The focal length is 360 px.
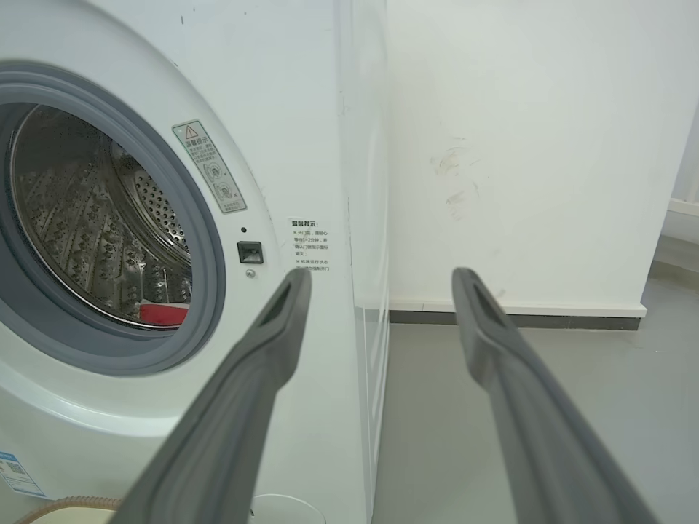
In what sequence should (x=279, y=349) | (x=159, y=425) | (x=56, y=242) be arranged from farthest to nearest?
(x=56, y=242)
(x=159, y=425)
(x=279, y=349)

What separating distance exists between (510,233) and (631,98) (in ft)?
1.293

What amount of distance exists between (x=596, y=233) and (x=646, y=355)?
342 millimetres

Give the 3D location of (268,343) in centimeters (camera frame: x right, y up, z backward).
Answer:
(-1.9, -1.9, -8.7)

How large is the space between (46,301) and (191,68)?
16.51 inches

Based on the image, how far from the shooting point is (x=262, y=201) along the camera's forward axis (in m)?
0.325

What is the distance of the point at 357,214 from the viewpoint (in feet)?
1.146

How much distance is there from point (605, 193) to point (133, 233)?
1095mm

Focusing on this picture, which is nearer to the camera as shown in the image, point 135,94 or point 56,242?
point 135,94

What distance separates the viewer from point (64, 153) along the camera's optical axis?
656mm

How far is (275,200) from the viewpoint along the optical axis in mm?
305

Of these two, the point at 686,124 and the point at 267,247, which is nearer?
the point at 267,247

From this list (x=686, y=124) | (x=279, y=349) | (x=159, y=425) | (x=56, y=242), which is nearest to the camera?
(x=279, y=349)

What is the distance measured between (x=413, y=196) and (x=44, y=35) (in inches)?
29.19

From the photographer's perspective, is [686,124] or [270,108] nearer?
[270,108]

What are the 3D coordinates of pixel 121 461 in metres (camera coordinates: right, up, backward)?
(-0.316, -0.278, -0.512)

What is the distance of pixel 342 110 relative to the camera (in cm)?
26.9

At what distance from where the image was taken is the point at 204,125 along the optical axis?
1.010ft

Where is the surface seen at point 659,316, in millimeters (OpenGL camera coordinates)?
(924, -163, -989)

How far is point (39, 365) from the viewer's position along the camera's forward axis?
48.4 centimetres

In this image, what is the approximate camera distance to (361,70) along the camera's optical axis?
343mm

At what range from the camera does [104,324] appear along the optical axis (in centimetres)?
52.5

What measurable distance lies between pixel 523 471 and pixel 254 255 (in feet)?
1.049
